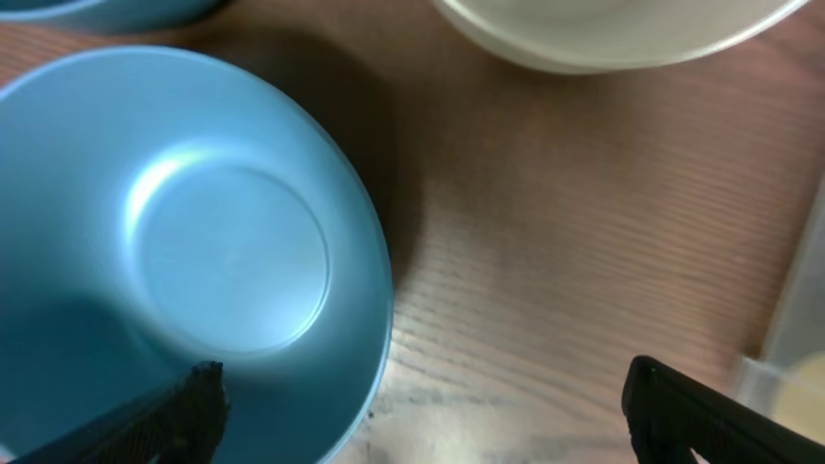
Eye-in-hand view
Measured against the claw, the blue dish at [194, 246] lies left.
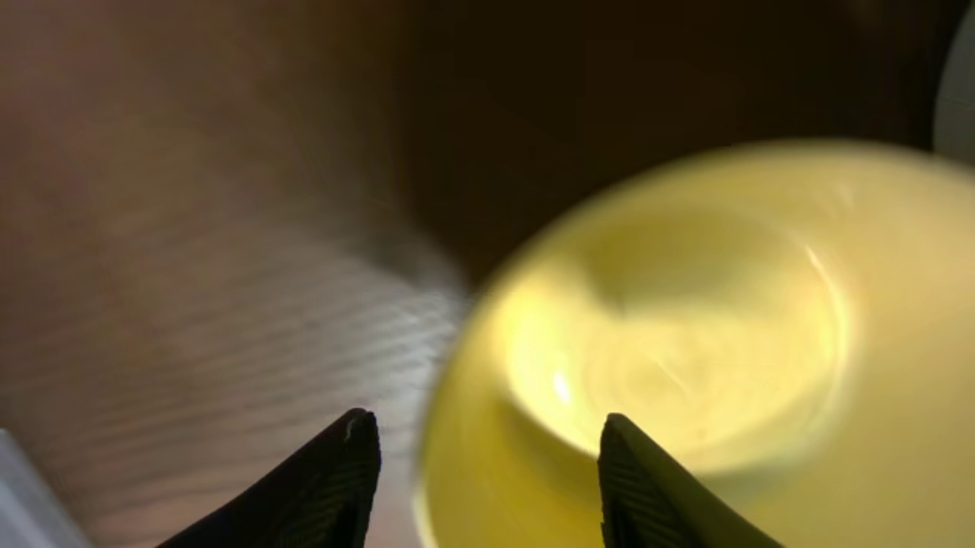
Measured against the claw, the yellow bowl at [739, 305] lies right.
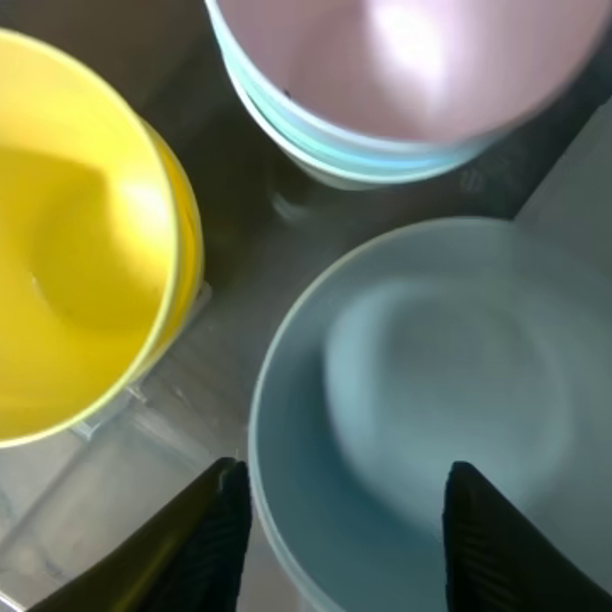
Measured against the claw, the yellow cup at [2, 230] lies left.
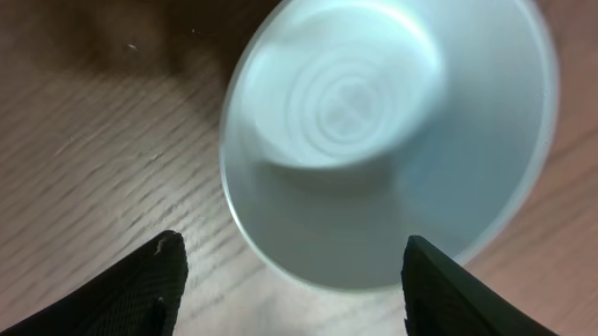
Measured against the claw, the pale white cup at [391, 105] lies right.
